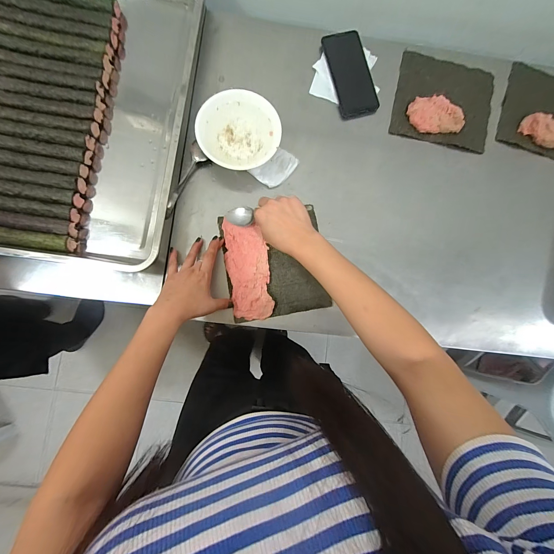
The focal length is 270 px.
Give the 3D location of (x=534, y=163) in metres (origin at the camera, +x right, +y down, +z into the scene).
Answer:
(0.526, -0.232, 0.554)

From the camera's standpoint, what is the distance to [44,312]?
44.20 inches

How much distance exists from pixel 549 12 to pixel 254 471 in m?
1.051

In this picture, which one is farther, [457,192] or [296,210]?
[457,192]

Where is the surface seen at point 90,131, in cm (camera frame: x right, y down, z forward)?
(-32.9, -25.8, 47.9)

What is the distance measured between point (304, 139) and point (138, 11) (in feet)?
1.956

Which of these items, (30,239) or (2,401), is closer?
(30,239)

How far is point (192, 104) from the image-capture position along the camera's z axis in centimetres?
52.0

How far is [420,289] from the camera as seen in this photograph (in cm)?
51.0

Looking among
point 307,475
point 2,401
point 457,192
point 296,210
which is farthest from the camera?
point 2,401

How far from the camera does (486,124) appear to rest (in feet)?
1.816

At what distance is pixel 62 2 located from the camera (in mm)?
493

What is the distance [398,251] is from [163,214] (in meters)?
0.423

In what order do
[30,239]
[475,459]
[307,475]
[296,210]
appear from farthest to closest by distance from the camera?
[30,239], [296,210], [475,459], [307,475]

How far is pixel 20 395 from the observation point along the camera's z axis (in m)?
1.138

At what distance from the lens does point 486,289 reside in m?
0.514

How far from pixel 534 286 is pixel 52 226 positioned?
0.874 metres

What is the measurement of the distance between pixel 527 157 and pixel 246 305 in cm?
63.7

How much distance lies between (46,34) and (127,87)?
1.083 feet

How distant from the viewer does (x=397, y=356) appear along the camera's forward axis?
307 millimetres

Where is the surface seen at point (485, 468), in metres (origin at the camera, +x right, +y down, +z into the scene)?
(0.144, 0.132, 0.187)

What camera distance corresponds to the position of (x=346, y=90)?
536mm

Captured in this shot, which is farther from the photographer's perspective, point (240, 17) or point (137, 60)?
point (137, 60)
